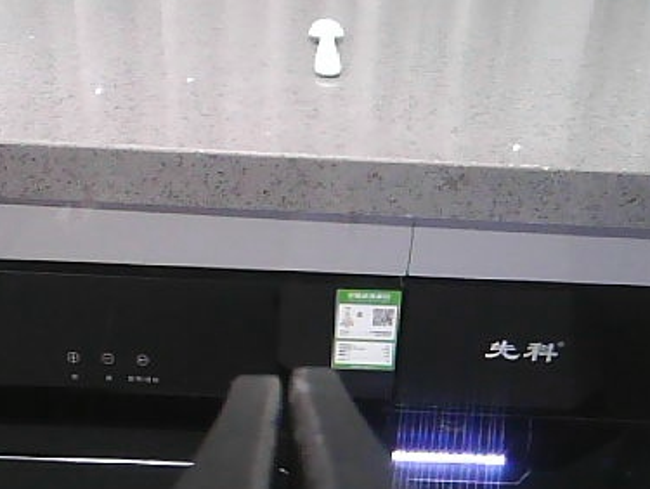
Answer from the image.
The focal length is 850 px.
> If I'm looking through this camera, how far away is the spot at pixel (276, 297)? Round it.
approximately 0.60 m
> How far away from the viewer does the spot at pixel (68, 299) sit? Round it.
approximately 0.59 m
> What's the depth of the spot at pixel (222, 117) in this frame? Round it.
approximately 0.60 m
